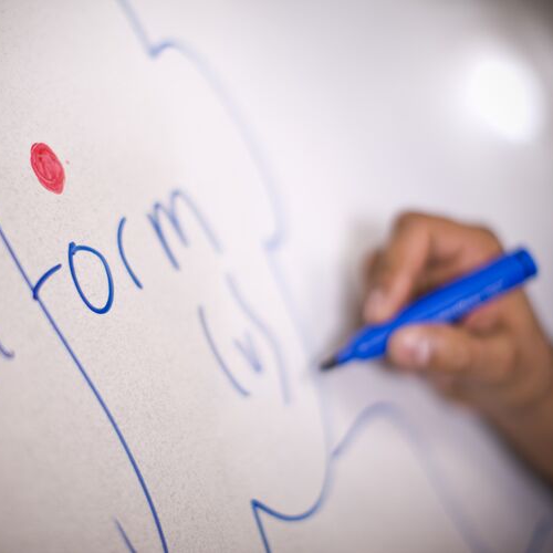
Input: Could a parallel gripper set to 0.04 m close around the blue marker pen? Return a boolean.
Output: True
Input: What's your best estimate of how long the blue marker pen is?
Output: 0.12 m
